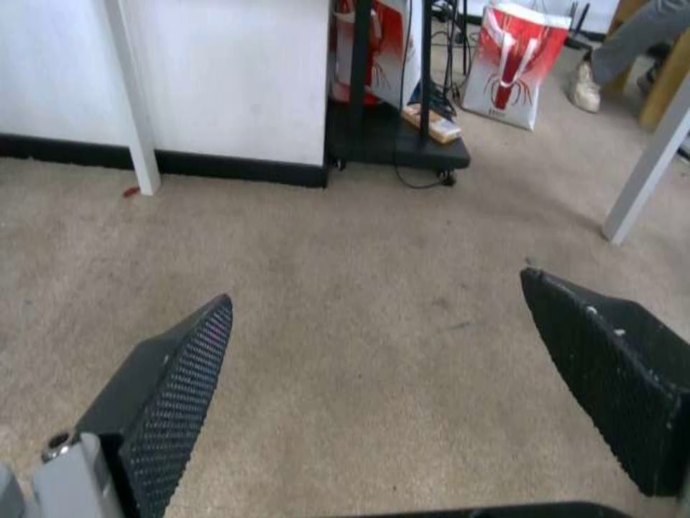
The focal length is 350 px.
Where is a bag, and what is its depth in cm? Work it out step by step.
Position in the image: (521, 40)
Edge pixels: (475, 53), (547, 72)
Span in pixels = √((547 - 475)² + (72 - 53)²) = 74 px
True span ≈ 26.1 cm
Depth = focal length × true span / span in pixels = 350 × 26.1 / 74 = 123.4 cm
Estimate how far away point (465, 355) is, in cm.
63.9
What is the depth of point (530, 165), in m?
1.174
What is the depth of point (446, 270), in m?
0.781
